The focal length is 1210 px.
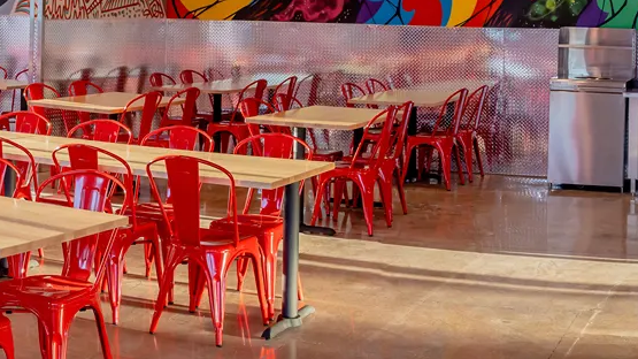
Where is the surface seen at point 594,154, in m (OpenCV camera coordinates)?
(2.28, -0.22, 10.47)

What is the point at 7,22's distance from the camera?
1178 cm

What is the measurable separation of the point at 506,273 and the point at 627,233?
1.79 m

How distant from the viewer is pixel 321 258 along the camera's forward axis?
7389 mm

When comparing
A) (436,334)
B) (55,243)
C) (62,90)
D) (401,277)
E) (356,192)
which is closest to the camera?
(55,243)

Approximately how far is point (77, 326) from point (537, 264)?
3.08 meters

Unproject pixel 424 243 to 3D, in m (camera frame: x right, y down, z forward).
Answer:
(0.67, 0.41, 8.03)

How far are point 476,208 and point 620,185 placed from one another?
1636 mm

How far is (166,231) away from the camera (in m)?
6.00

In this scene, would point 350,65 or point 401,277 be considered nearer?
point 401,277

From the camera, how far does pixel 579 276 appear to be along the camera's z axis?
7.25m

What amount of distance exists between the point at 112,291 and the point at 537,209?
4.52m

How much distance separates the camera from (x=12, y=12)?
12282 millimetres

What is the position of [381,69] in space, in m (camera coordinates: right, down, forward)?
(0.59, -1.06, 11.83)

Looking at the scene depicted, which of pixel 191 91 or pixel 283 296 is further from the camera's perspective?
pixel 191 91

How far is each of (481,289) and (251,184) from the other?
188 cm

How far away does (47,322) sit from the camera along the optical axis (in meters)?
4.33

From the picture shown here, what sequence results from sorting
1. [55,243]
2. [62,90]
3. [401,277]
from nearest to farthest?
[55,243] → [401,277] → [62,90]

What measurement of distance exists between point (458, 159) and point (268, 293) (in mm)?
5308

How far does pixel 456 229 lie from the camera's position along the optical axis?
337 inches

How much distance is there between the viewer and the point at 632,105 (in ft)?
33.9

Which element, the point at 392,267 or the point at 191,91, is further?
the point at 191,91

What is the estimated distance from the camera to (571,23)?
37.8 feet
